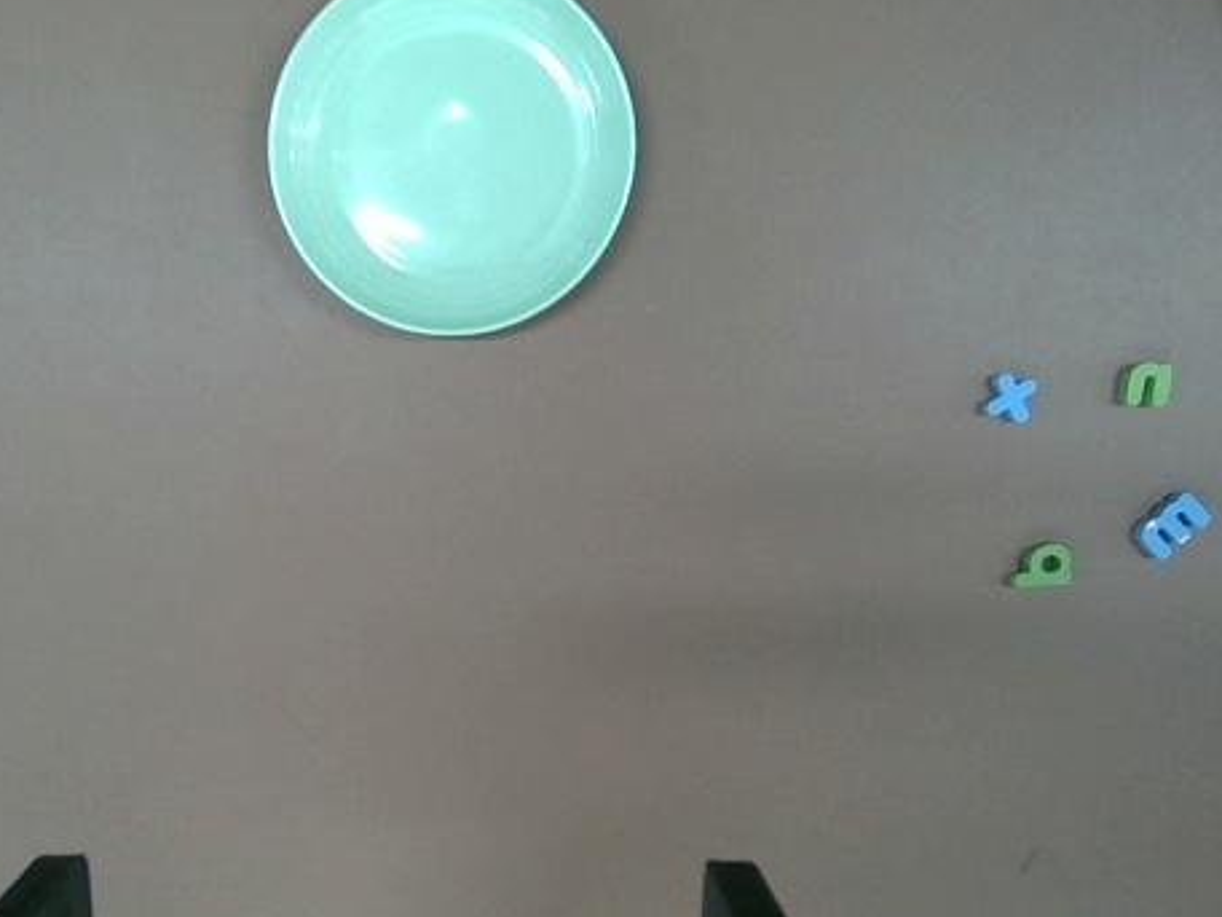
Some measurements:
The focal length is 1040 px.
Prompt: Verify: width of the green plate > 10 in?
Response: Nope

Prompt: please estimate depth for the green plate
Response: Approx. 22.9 in

